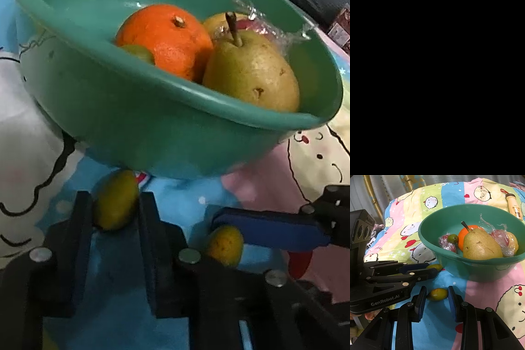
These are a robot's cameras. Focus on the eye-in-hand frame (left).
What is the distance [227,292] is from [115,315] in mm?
58

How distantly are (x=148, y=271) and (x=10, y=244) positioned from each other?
62 millimetres

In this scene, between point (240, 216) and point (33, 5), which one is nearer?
point (33, 5)

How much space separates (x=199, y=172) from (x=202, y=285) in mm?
67

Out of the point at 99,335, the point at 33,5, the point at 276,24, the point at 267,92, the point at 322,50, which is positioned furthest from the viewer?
the point at 276,24

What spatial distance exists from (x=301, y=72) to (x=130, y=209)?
0.149 m

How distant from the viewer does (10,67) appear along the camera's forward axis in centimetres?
14.6

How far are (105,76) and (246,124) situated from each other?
0.156 ft

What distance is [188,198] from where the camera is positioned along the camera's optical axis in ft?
0.495

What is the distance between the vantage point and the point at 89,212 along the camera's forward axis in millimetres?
107

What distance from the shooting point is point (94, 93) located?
92mm

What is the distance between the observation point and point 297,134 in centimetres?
22.0

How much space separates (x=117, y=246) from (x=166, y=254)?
0.042 m

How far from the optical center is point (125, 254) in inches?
4.79

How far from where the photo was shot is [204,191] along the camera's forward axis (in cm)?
15.7

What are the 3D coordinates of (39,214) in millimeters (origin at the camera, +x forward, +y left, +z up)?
(115, 59, -19)

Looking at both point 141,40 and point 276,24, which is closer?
point 141,40

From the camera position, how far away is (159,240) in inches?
3.65

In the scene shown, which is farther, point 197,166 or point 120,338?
point 197,166

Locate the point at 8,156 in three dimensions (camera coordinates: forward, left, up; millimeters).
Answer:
(121, 80, 7)

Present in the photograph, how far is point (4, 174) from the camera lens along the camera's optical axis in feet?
0.380

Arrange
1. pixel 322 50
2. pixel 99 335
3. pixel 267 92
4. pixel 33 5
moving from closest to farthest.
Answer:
1. pixel 33 5
2. pixel 99 335
3. pixel 267 92
4. pixel 322 50

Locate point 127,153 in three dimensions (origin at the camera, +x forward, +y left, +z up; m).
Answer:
(0.120, 0.020, 0.009)
